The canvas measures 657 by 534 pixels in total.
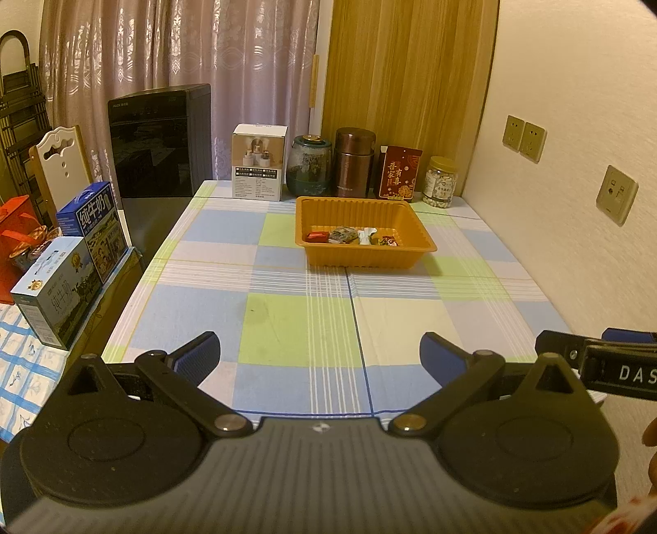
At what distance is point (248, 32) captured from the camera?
1276 mm

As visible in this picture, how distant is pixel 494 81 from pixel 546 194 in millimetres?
418

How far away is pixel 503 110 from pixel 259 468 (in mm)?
982

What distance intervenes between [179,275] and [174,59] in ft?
4.789

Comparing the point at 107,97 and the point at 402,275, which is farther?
the point at 107,97

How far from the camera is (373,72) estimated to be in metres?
0.740

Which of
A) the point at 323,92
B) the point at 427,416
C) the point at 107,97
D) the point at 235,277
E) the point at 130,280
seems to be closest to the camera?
the point at 427,416

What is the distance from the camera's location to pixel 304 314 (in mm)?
494

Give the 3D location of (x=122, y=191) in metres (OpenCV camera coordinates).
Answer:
(-0.738, -0.257, 0.959)

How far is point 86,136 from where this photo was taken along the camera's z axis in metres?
1.441

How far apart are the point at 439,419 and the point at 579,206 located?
0.682 m

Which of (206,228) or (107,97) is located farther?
(107,97)

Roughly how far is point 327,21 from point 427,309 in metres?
0.795

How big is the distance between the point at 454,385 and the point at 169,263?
58.9 cm

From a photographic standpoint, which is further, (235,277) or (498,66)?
(498,66)

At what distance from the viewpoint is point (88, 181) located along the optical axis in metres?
1.212

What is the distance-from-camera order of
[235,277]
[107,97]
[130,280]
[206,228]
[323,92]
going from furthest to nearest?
1. [107,97]
2. [130,280]
3. [323,92]
4. [206,228]
5. [235,277]

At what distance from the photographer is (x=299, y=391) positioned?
376mm

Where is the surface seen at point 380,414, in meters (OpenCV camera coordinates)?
(0.076, 0.197, 0.354)

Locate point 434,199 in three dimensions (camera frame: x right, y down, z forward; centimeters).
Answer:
(34.5, -18.6, 87.6)

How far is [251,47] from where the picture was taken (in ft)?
4.339

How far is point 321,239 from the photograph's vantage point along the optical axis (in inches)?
24.13

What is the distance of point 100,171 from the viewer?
1.637m
